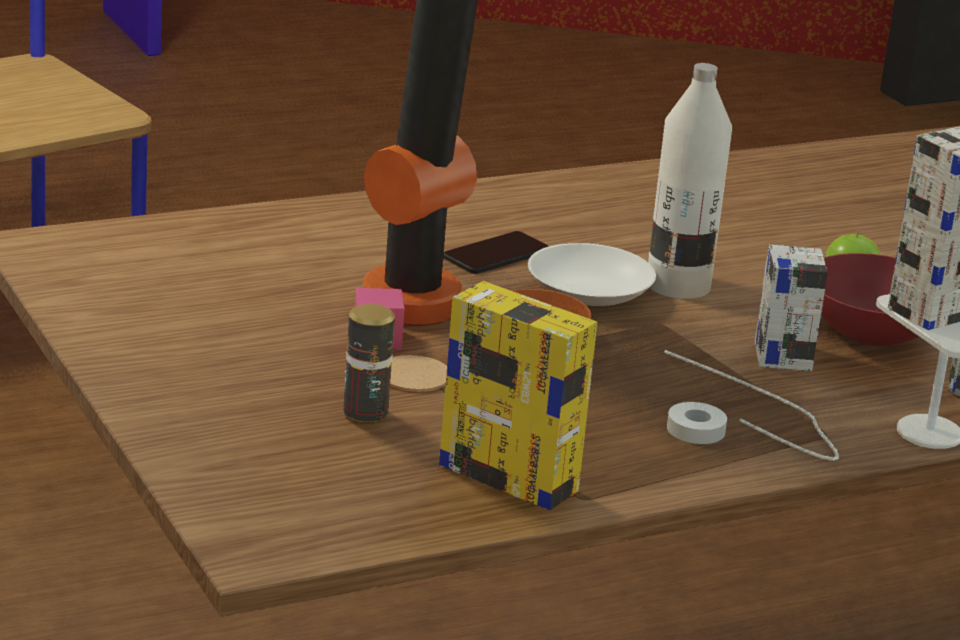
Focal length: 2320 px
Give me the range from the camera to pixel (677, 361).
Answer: 2.92 m.
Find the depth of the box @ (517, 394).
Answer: 2.53 m.
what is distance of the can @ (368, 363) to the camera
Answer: 2.67 m.
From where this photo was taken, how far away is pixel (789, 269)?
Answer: 2.87 m.
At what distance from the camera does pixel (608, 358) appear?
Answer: 2.91 m.
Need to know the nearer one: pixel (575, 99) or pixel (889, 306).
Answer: Pixel (889, 306).
